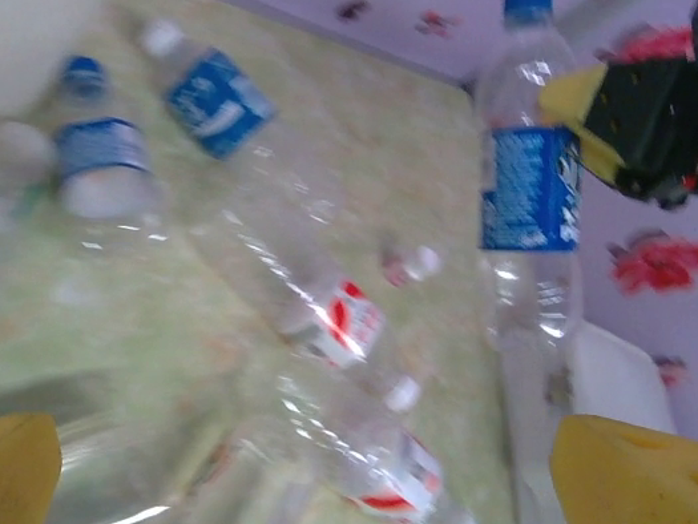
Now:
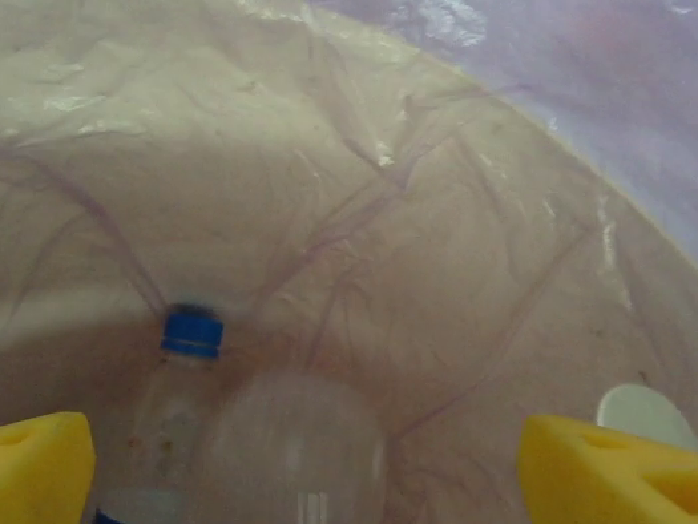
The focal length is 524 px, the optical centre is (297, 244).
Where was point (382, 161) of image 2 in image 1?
out of view
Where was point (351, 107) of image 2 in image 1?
out of view
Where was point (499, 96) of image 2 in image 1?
out of view
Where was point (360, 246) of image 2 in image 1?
out of view
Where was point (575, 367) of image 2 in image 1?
out of view
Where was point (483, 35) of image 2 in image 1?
out of view
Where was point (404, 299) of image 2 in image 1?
out of view
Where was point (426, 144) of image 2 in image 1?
out of view
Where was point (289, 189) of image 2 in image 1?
out of view
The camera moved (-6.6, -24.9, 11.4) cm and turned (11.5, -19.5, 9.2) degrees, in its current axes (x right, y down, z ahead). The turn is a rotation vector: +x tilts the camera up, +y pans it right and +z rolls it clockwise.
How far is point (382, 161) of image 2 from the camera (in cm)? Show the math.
Same point in image 1: out of view, so can't triangulate
Depth ≈ 18.1 cm
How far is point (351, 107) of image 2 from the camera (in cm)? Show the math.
Same point in image 1: out of view, so can't triangulate
Depth ≈ 17.2 cm
